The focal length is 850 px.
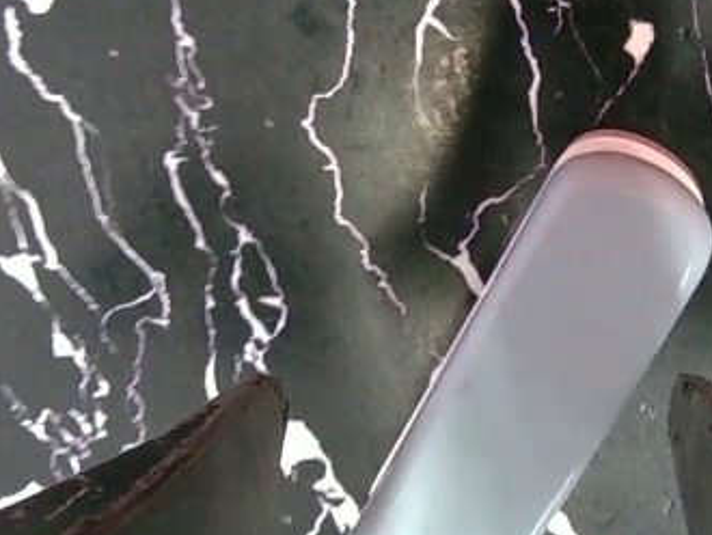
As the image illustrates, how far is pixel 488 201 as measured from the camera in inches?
6.65

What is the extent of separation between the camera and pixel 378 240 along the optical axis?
0.180 metres

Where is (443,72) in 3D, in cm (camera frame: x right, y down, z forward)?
(1.7, -3.8, 16.3)

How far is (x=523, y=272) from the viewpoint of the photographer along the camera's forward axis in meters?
0.128

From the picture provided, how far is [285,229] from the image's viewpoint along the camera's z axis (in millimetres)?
186

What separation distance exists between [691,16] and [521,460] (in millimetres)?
84

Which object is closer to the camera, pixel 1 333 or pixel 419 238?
pixel 419 238

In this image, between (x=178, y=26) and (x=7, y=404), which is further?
(x=7, y=404)

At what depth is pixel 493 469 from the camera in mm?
136

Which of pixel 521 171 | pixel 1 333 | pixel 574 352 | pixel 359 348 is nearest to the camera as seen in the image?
pixel 574 352

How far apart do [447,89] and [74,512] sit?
105mm

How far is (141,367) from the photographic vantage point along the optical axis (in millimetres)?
212

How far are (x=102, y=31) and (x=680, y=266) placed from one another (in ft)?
0.419

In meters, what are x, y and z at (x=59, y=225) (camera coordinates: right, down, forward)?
(-0.067, -0.009, 0.206)

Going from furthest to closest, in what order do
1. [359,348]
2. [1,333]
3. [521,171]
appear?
1. [1,333]
2. [359,348]
3. [521,171]

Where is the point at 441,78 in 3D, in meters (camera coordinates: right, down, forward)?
(0.017, -0.036, 0.164)

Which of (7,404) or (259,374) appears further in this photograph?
(7,404)

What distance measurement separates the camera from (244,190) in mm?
187

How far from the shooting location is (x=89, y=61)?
0.189 metres

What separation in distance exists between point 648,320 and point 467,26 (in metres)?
0.068

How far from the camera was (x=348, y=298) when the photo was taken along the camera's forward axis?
0.187 metres

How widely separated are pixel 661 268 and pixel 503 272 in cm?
2.4

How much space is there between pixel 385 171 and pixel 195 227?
1.83 inches
